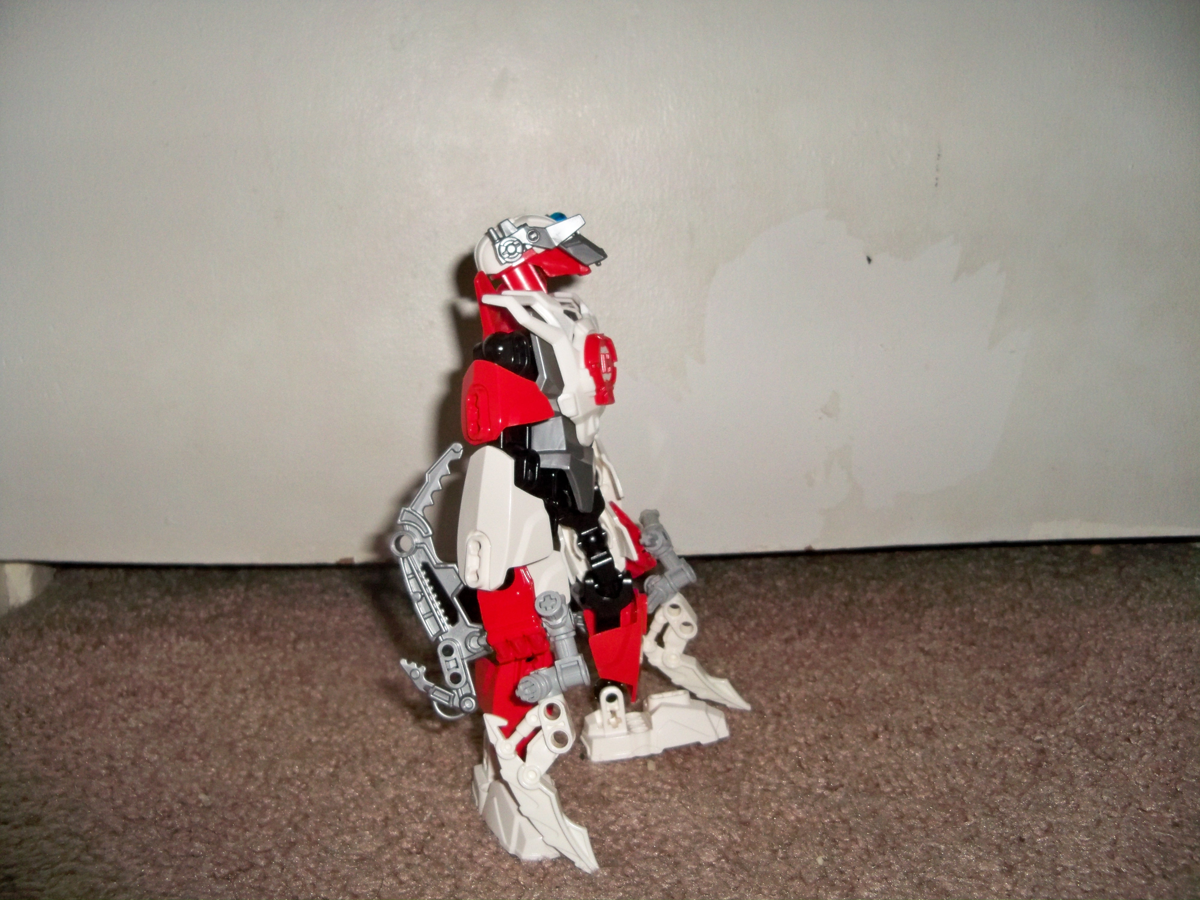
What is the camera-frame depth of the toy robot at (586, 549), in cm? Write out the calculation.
Edges: (554, 213), (594, 869)
Real span across the line of sight ≈ 20.9 cm
Apparent span = √((594 − 554)² + (869 − 213)²) = 657 px
Focal length ≈ 1210 px
Depth = focal length × real span ÷ apparent span = 1210 × 20.9 ÷ 657 = 38.5 cm
